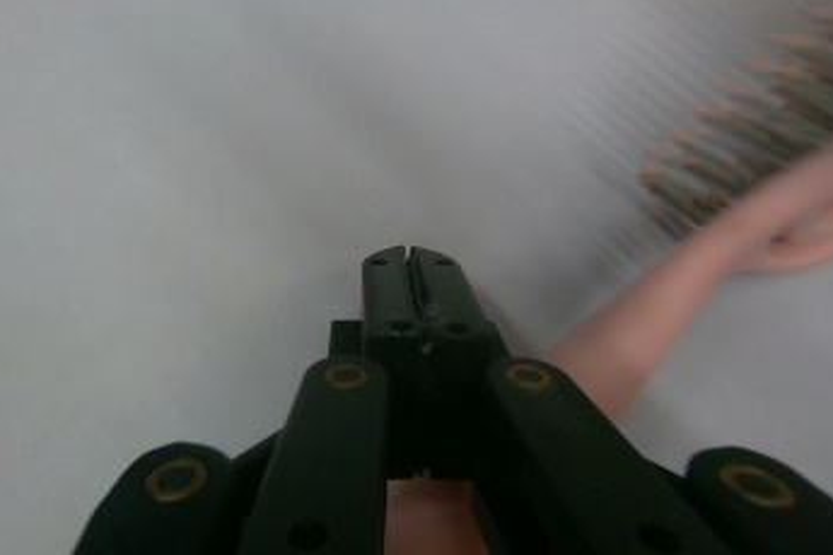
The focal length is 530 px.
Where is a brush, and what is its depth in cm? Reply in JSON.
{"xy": [759, 174], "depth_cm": 10.7}
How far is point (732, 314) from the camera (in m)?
0.119
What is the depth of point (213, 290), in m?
0.115
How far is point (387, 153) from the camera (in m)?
0.125
